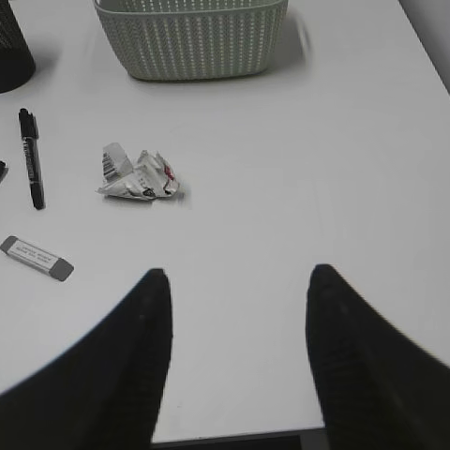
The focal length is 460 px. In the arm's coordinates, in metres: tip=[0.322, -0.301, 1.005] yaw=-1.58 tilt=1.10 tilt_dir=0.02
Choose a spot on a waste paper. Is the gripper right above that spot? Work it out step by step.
Waste paper: at (139, 176)
Where the gripper would land: below the picture
Gap right in the picture ≈ -0.098 m
Gap up in the picture ≈ 0.221 m
Picture right, in the arm's axes = (cos(yaw), sin(yaw)) = (cos(-1.58), sin(-1.58)) = (-0.009, -1.000)
Picture up, in the arm's axes = (-sin(yaw), cos(yaw)) = (1.000, -0.009)
Move = gap right × picture right + gap up × picture up = -0.098 × (-0.009, -1.000) + 0.221 × (1.000, -0.009) = (0.222, 0.096) m
Target = tip + move = (0.322, -0.301) + (0.222, 0.096) = (0.544, -0.205) m
Length of the move = √(0.222² + 0.096²) = 0.242 m
Lined up (within 0.02 m)? 0.242 ≥ 0.02, so no
